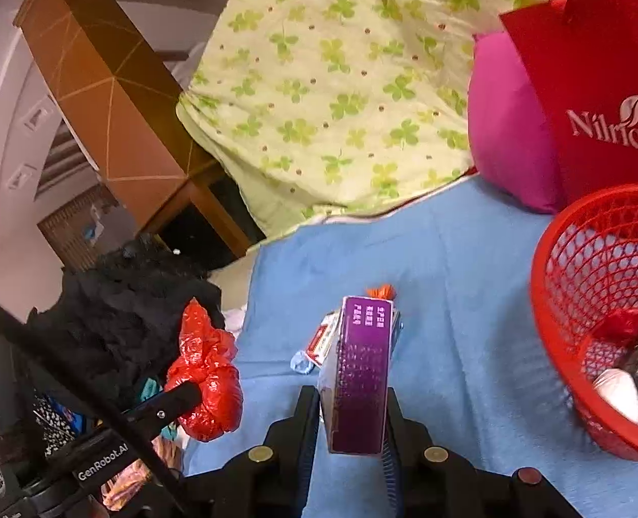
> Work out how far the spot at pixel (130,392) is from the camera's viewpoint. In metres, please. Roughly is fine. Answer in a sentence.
The range from the camera to the spot at pixel (130,392) is 0.63 m.
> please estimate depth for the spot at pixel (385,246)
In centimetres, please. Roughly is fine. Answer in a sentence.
In this image, the depth of the spot at pixel (385,246) is roughly 68 cm.
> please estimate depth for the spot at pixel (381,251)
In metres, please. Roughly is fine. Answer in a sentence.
The spot at pixel (381,251) is at a depth of 0.68 m.
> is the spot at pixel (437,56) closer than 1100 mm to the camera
Yep
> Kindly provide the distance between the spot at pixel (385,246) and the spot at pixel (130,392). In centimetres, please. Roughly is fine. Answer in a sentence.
The distance of the spot at pixel (385,246) from the spot at pixel (130,392) is about 72 cm.
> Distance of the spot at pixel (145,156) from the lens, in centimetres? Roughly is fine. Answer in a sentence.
The camera sees the spot at pixel (145,156) at a depth of 107 cm.
